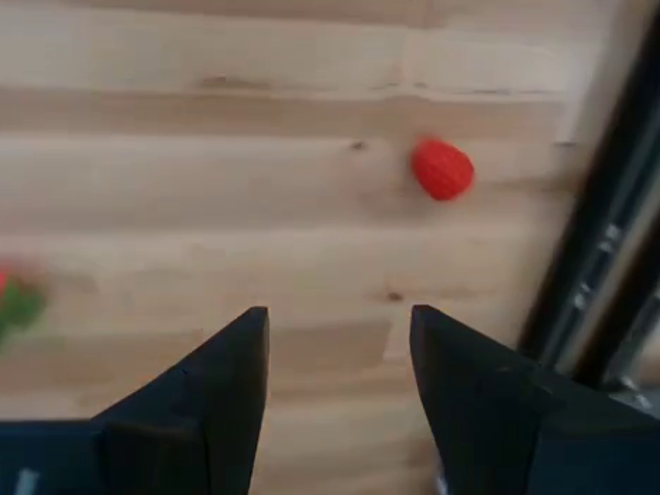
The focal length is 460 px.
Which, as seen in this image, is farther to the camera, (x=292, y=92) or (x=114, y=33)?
(x=292, y=92)

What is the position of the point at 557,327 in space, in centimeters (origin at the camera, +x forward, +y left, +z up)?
(27.9, -13.4, -4.8)

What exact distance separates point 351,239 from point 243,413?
0.153 m

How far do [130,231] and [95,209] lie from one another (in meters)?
0.017

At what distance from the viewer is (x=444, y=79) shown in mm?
192

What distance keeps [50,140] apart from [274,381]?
170 millimetres

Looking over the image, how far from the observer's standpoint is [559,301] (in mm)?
272

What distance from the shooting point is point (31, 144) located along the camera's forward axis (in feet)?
0.543

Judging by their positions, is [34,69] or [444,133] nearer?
[34,69]

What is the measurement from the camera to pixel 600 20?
0.638 feet

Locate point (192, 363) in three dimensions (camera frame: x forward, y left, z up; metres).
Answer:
(0.075, 0.023, -0.019)

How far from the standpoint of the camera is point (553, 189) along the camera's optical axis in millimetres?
236

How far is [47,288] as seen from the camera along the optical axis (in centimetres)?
19.8

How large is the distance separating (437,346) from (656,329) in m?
0.299

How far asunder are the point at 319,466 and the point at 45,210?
24.1 cm

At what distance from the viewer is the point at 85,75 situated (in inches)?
6.25

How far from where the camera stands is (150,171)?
182mm

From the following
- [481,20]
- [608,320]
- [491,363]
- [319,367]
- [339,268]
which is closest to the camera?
[491,363]

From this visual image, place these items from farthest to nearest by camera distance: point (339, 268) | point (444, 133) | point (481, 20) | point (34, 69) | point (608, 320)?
point (608, 320), point (339, 268), point (444, 133), point (481, 20), point (34, 69)

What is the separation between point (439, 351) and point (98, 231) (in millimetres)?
159

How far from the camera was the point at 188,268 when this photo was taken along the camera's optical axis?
0.687 feet

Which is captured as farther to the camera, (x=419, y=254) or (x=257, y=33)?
(x=419, y=254)

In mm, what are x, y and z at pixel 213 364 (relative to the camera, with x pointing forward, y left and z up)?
(74, 19, -19)
